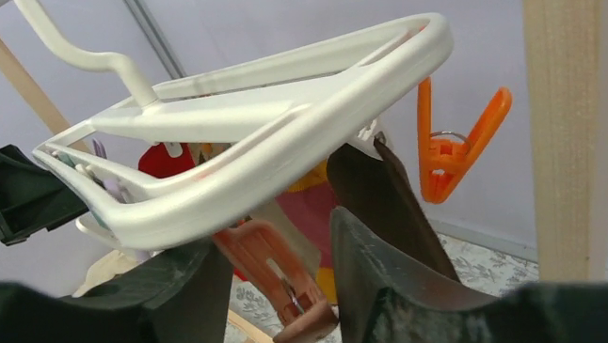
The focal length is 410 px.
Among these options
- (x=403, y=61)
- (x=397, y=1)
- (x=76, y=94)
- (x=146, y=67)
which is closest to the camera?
(x=403, y=61)

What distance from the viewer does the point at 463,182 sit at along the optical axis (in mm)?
616

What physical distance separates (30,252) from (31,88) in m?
0.461

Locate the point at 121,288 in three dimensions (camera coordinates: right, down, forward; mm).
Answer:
(-33, 21, 73)

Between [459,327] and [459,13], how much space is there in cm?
46.0

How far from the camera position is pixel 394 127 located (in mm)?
633

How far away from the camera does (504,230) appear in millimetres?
622

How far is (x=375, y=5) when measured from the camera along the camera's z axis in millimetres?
497

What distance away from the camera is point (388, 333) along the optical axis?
0.063 metres

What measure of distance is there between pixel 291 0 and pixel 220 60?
27.0 cm

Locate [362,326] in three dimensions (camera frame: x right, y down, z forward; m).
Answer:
(0.012, 0.031, 0.083)

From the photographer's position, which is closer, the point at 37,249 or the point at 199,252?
the point at 199,252

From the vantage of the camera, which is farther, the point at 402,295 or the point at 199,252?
the point at 199,252

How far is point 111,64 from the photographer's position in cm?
23.3

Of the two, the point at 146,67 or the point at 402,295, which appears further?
the point at 146,67

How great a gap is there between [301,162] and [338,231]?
0.023m

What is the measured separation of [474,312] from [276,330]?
0.652 metres

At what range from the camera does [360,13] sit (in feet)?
1.694

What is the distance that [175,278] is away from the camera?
81mm

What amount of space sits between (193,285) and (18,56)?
85.1 cm

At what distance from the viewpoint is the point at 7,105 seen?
28.51 inches

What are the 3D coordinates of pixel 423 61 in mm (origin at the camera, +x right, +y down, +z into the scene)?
(43, -40, 148)

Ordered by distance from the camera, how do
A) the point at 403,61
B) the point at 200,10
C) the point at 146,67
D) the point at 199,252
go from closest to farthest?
the point at 199,252 < the point at 403,61 < the point at 200,10 < the point at 146,67
